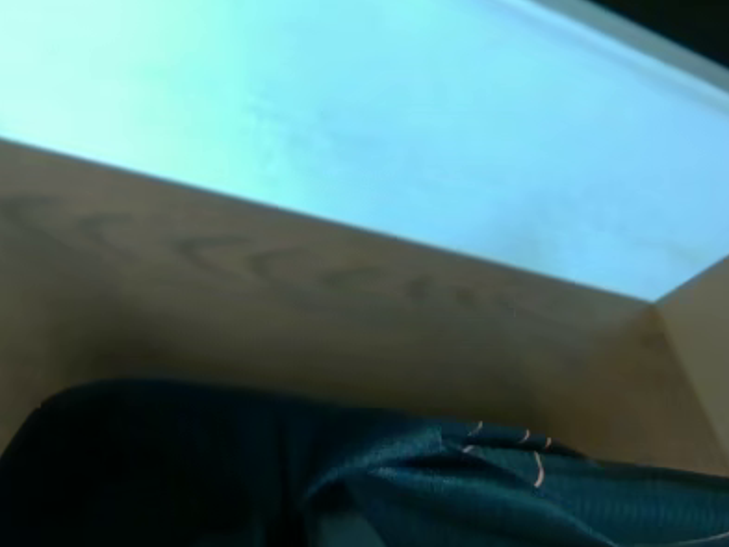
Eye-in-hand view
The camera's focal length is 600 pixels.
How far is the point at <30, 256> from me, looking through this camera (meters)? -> 0.581 m.
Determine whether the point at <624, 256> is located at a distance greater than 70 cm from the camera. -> Yes.
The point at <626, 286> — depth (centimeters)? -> 114.5 cm.
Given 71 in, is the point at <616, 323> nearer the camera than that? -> Yes.
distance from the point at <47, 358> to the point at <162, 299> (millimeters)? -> 140 mm.
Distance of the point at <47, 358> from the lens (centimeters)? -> 53.4 cm.
